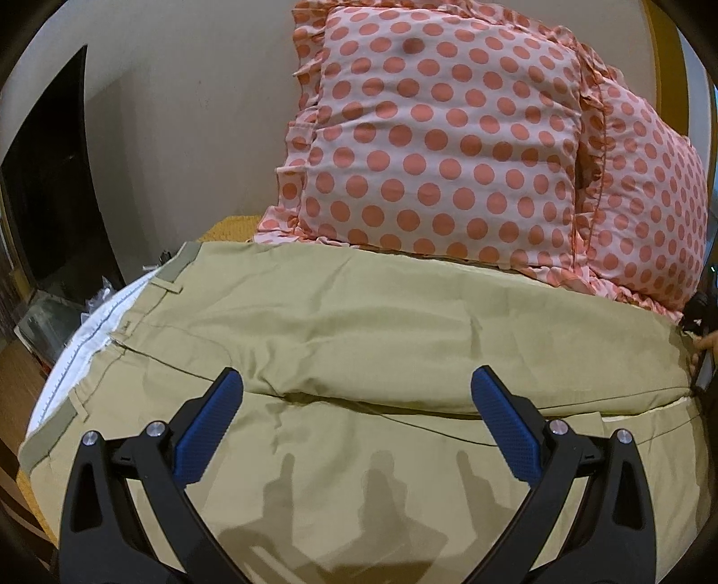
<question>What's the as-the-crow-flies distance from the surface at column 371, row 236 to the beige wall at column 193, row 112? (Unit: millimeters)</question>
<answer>423 millimetres</answer>
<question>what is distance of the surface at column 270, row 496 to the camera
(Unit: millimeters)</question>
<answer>112 millimetres</answer>
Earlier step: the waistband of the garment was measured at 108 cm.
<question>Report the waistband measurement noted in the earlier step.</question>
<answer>The waistband was measured at 108 cm.</answer>
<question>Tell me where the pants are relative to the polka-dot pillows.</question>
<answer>In front of the pillows</answer>
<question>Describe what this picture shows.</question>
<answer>A pair of khaki pants is spread out in front of two frilly polka-dot pillows, with a two-fingered gripper in the foreground.</answer>
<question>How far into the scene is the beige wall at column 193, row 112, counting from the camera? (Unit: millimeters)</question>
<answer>365 millimetres</answer>
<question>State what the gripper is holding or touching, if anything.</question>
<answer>The gripper is open and isn't holding anything.</answer>
